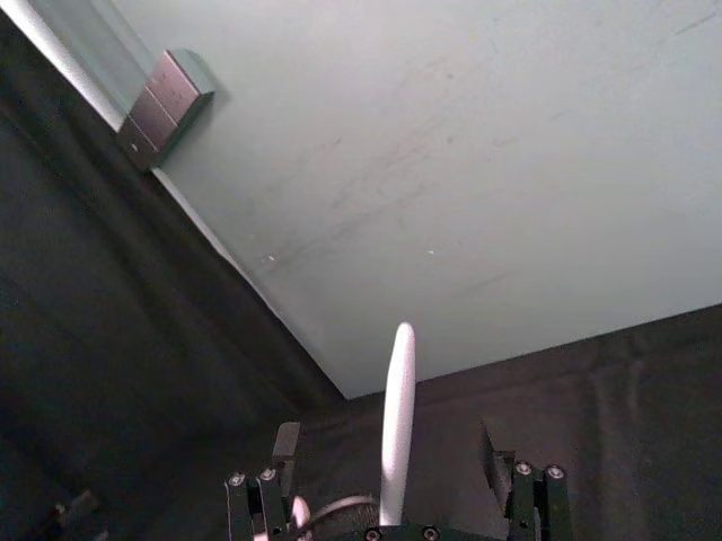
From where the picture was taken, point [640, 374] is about 301 millimeters away.
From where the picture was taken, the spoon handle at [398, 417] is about 158 millimeters away.
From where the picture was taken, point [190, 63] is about 749 millimeters away.
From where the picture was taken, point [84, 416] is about 823 millimeters away.
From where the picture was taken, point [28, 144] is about 842 millimeters away.
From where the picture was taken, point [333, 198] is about 784 millimeters away.
